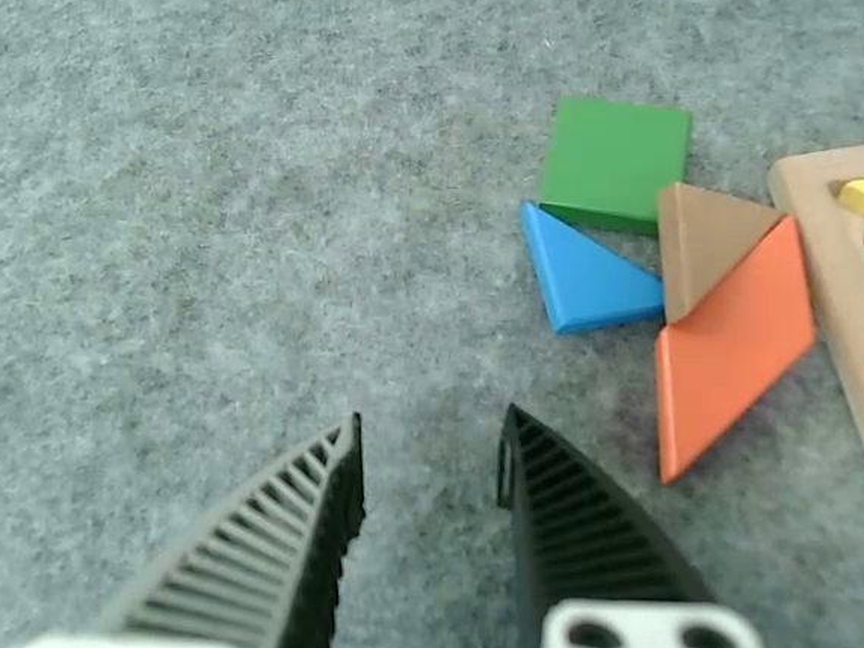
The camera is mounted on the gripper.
Give me the range from the camera to the blue triangle at <592, 287>. Use centimetres.
Answer: 15.3 cm
how wide would u say the green square at <615, 154> is
Use centimetres.
Answer: 3.3 cm
Would you say the orange parallelogram at <724, 354> or the green square at <615, 154> is farther from the camera?
Answer: The green square
